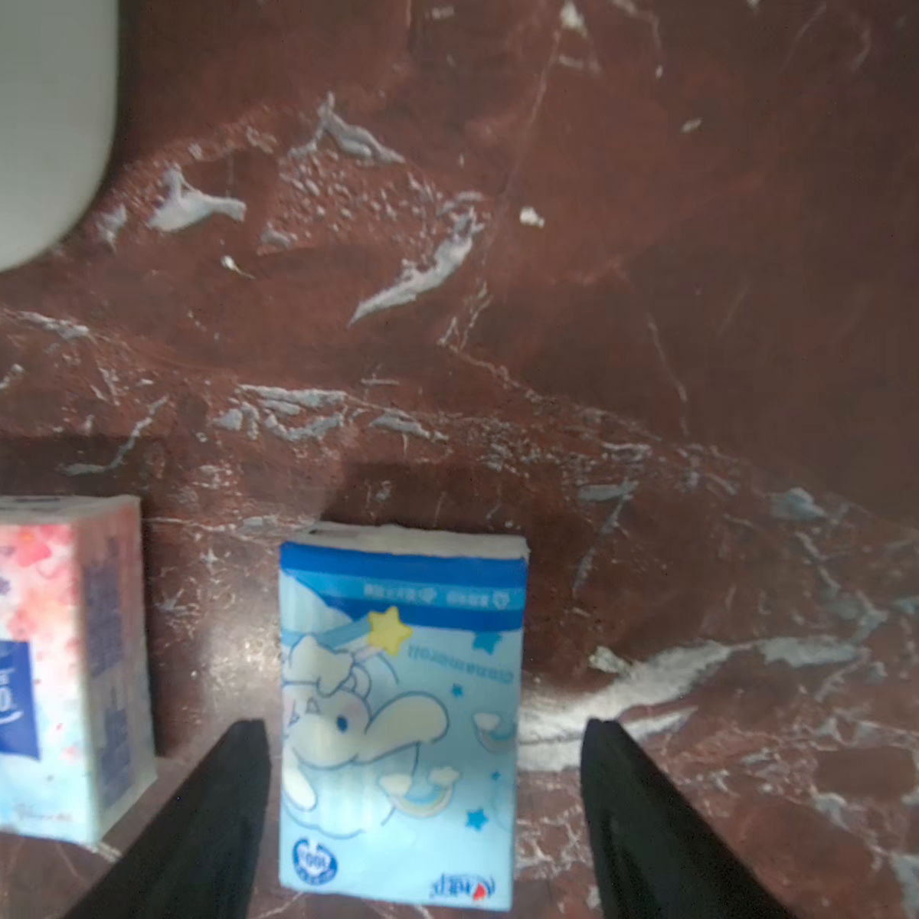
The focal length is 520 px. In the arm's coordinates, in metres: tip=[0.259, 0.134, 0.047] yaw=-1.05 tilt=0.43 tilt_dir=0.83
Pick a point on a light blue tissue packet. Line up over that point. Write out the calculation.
Light blue tissue packet: at (400, 629)
Where the gripper would land: (432, 713)
Offset right in the image ≈ -0.007 m
Offset up in the image ≈ 0.016 m
Image right, in the arm's axes = (cos(yaw), sin(yaw)) = (cos(-1.05), sin(-1.05)) = (0.498, -0.867)
Image up, in the arm's axes = (-sin(yaw), cos(yaw)) = (0.867, 0.498)
Move = offset right · image right + offset up · image up = -0.007 · (0.498, -0.867) + 0.016 · (0.867, 0.498) = (0.010, 0.014) m
Goal = tip + move = (0.259, 0.134) + (0.010, 0.014) = (0.269, 0.148) m
Length of the move = √(0.010² + 0.014²) = 0.017 m
Lined up before moving (within 0.02 m)? 0.017 < 0.02, so yes
